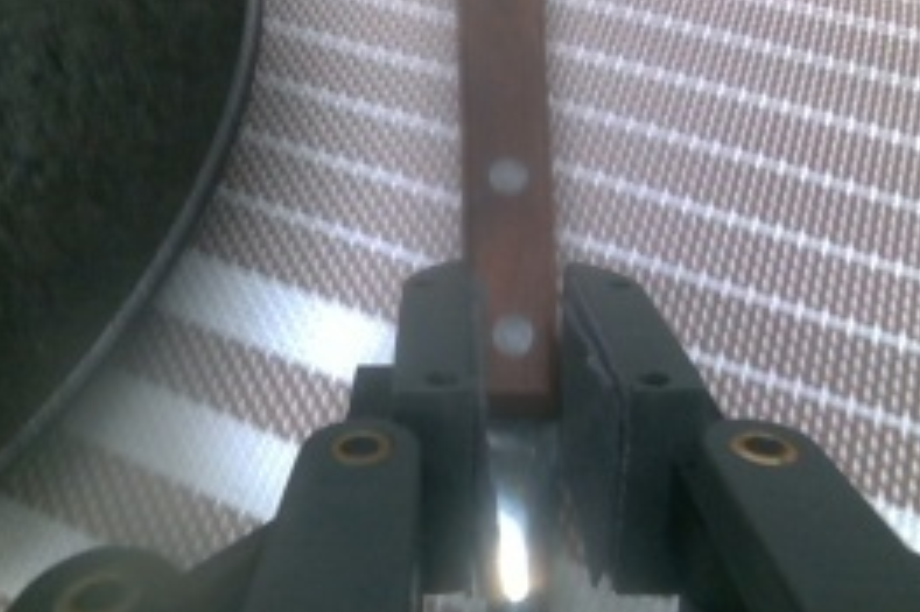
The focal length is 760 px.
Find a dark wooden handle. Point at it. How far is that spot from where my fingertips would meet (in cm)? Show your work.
Where the fingertips would meet: pixel (506, 323), depth ≈ 11.2 cm
Dark wooden handle: pixel (501, 5), depth ≈ 10.8 cm
Ahead = object depth − fingertip depth = 10.8 − 11.2 = -0.4 cm
Right of the fingertips ≈ -0.1 cm
Down from the fingertips ≈ -4.6 cm
Distance = √(ahead² + right² + down²) = √((-0.4)² + (-0.1)² + (-4.6)²) = 4.6 cm
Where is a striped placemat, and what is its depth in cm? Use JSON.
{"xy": [820, 131], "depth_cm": 12.9}
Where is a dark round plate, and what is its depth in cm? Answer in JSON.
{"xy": [110, 323], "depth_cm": 9.4}
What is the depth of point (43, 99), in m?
0.129
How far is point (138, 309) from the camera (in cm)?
9.5
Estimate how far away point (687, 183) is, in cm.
12.6
